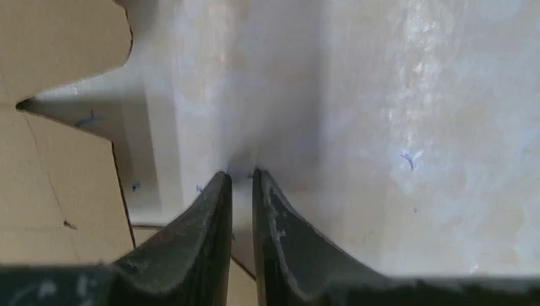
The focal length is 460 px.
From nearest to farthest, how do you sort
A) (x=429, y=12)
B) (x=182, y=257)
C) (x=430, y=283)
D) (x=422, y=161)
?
(x=430, y=283) < (x=182, y=257) < (x=429, y=12) < (x=422, y=161)

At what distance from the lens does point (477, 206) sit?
14.9 cm

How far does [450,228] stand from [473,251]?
0.041ft

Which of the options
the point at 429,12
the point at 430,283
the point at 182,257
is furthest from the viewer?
the point at 429,12

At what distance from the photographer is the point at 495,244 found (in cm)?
15.6

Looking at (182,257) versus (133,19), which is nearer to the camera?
(182,257)

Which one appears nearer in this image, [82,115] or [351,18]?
[351,18]

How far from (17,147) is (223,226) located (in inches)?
3.31

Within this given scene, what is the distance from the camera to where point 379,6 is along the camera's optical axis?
4.74 inches

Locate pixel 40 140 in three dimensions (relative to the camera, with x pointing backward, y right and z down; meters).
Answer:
(-0.150, -0.077, -0.004)

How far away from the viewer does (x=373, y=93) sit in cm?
13.3

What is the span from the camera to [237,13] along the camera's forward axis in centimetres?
12.4

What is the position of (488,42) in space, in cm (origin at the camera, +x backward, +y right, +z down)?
(-12.3, 5.9, -3.0)

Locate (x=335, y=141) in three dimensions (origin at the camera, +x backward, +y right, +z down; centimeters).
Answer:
(-14.2, 2.0, -0.4)

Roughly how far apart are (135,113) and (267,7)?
5.4 cm

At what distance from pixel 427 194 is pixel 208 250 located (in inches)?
3.40

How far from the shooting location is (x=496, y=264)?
16.0 cm

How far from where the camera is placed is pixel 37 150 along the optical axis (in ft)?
0.500

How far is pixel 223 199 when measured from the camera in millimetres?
123

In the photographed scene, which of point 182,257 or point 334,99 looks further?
point 334,99

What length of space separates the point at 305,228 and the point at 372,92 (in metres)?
0.053

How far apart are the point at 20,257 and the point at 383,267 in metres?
0.139

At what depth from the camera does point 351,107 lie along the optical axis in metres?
0.136
